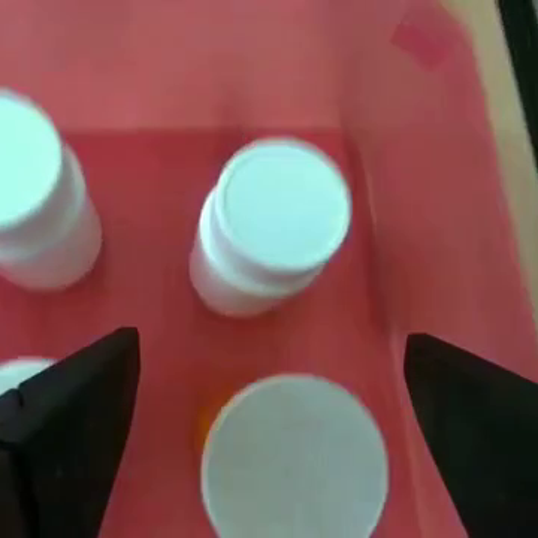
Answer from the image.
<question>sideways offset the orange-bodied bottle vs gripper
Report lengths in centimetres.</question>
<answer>0.4 cm to the right</answer>
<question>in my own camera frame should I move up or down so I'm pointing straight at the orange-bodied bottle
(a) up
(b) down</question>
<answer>b</answer>
